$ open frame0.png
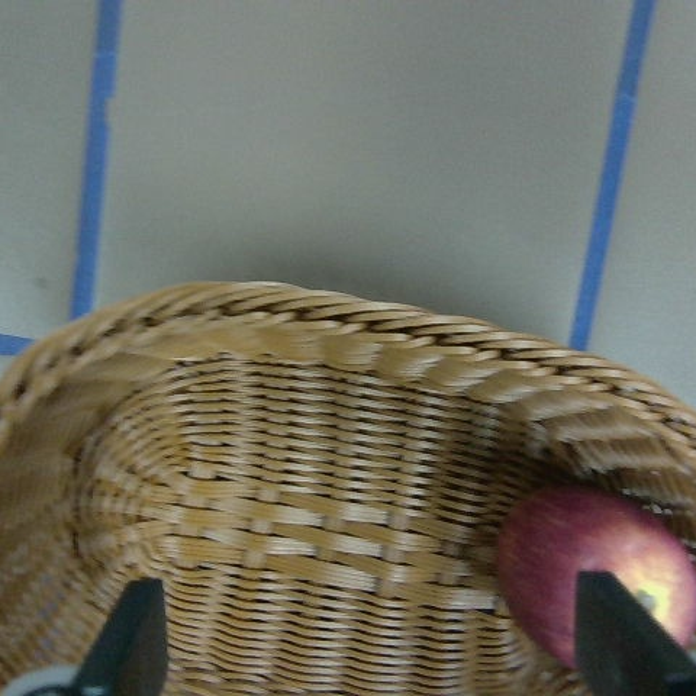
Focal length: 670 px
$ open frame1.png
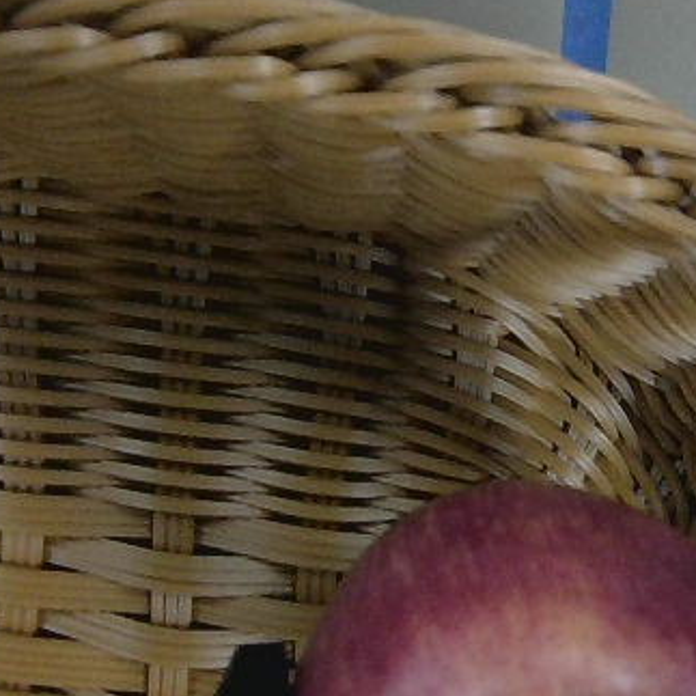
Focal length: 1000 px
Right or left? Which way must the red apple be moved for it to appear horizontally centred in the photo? left
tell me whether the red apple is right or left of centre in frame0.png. right
